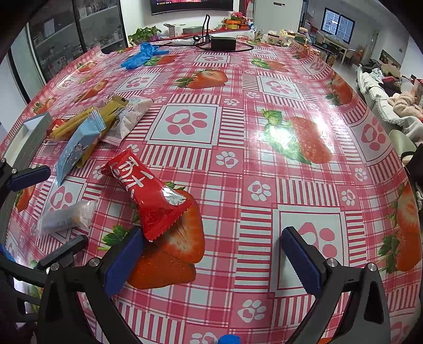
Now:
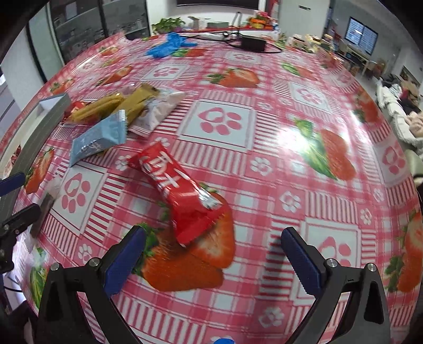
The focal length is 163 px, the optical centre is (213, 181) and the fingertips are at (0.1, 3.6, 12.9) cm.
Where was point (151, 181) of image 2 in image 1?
[122, 185]
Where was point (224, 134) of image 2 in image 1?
[190, 134]
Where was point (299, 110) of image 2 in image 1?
[267, 101]
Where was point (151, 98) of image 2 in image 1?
[121, 108]
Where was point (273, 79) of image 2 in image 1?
[242, 75]
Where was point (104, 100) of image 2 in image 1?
[80, 115]
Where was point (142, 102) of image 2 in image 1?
[112, 113]
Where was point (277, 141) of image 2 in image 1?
[244, 134]
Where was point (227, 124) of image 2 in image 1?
[193, 124]
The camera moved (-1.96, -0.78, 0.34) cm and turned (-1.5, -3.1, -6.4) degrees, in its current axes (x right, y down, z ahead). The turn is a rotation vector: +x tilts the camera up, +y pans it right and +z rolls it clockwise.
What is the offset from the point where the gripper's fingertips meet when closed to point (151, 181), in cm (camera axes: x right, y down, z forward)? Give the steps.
Match in image 1: (122, 185)
Lens distortion: too large to triangulate
Depth ≈ 11.0 cm
Right of the camera ≈ -4.4 cm
Down from the camera ≈ 0.0 cm
Offset = (right, down, depth) − fingertips = (-4.4, 0.0, 11.0) − (0.1, 3.6, 12.9) = (-4.5, -3.6, -1.9) cm
Would closing now pinch that exact spot? no
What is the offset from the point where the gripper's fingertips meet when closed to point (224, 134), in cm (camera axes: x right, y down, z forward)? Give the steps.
Match in image 1: (190, 134)
Lens distortion: small
With the camera's turn undone = (190, 134) rotated by (1.5, 3.1, 6.4) degrees = (204, 128)
Disparity in x = 204 − 224 = -20 px
Pixels from centre = 204 − 213 = -9 px
Depth = (focal length × move right − pixels from centre × move ahead) / disparity = (163 × (-1.96) − (-9) × 0.34) / (-20) = (-319.48 − (-3.06)) / (-20) = -316.42 / (-20) = 15.8 cm
Right of the camera = (x − centre x) × depth / focal length = (224 − 213) × 15.8 / 163 = 1.1 cm
Down from the camera = (y − centre y) × depth / focal length = (134 − 181) × 15.8 / 163 = -4.6 cm
Offset = (right, down, depth) − fingertips = (1.1, -4.6, 15.8) − (0.1, 3.6, 12.9) = (1.0, -8.2, 2.9) cm
Would closing now pinch that exact spot? no
